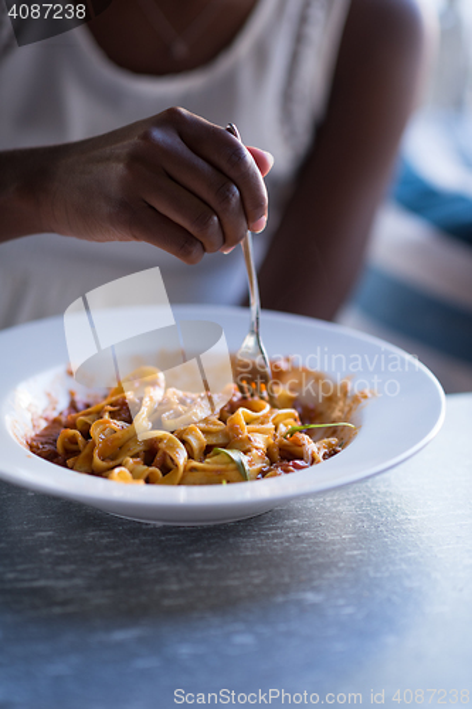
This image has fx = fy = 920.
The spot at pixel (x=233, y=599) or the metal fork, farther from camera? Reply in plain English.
Of the spot at pixel (x=233, y=599) and the metal fork, the more remote from the camera is the metal fork.
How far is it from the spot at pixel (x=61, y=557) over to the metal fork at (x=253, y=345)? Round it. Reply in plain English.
The spot at pixel (x=61, y=557) and the metal fork at (x=253, y=345) are 18 centimeters apart.
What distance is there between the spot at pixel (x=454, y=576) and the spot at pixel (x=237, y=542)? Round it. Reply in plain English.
The actual distance between the spot at pixel (x=454, y=576) and the spot at pixel (x=237, y=542) is close to 10 centimeters.
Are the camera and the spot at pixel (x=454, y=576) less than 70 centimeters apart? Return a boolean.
True
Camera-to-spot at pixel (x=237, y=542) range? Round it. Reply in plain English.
The scene depth at the spot at pixel (x=237, y=542) is 42 centimeters.
